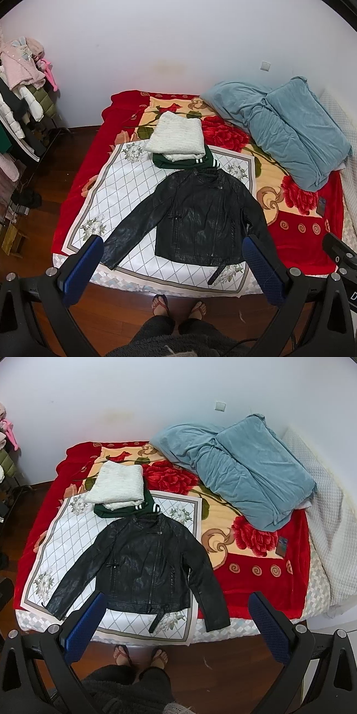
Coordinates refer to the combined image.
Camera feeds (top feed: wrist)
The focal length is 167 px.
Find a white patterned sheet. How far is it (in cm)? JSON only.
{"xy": [127, 187], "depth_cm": 103.0}
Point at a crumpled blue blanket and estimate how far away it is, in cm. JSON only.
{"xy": [289, 132], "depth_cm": 100.5}
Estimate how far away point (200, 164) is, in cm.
105.1
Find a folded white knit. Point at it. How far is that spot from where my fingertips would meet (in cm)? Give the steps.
Where the fingertips would meet: at (171, 228), depth ~ 13.1 cm
Folded white knit: at (176, 135), depth ~ 102.4 cm
Forward = object depth - fingertip depth = 102.4 - 13.1 = 89.3 cm
Right of the fingertips ~ 3.1 cm
Down from the fingertips ~ -34.7 cm
Distance = sqrt(forward**2 + right**2 + down**2) = sqrt(89.3**2 + 3.1**2 + (-34.7)**2) = 95.9 cm
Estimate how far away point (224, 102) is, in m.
1.264
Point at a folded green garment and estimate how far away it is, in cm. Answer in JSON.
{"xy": [185, 162], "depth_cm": 105.6}
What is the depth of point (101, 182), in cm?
102.3
